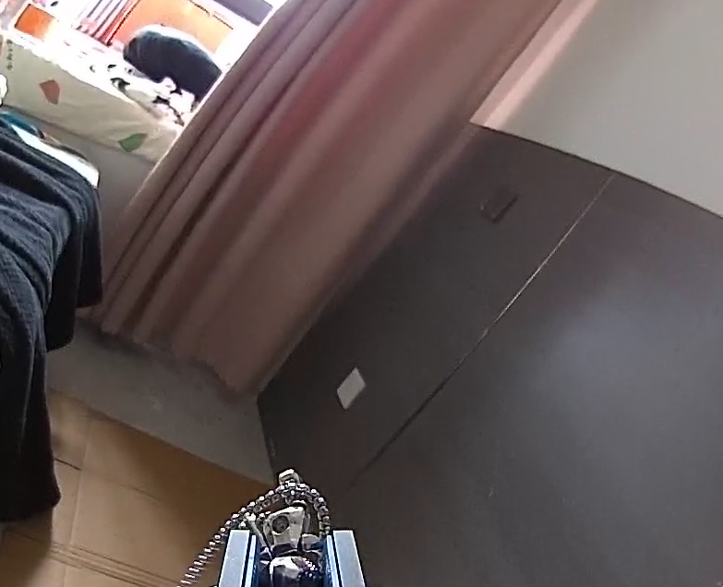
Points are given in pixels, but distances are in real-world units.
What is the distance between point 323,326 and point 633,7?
139.6 centimetres

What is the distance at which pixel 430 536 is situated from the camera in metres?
1.005

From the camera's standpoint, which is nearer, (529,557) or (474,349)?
(529,557)

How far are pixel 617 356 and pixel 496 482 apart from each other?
0.312 m

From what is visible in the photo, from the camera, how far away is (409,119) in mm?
1582

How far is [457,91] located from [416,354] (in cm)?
80.0

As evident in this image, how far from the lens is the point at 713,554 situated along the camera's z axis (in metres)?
0.601

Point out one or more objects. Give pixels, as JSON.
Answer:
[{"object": "metal pendant necklace", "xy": [288, 553]}]

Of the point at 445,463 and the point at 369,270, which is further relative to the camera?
the point at 369,270

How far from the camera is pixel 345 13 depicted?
140.9 centimetres

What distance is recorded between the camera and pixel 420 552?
0.998m

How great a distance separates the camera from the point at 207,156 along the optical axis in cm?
144.6

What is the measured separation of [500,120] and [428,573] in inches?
49.62

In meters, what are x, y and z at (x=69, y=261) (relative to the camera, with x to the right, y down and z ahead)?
(-0.564, -0.080, 1.013)

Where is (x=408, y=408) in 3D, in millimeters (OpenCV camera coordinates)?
(109, 257, 1269)

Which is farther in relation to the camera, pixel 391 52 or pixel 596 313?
pixel 391 52

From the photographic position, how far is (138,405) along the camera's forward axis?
1407 mm

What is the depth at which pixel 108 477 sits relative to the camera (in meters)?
1.103
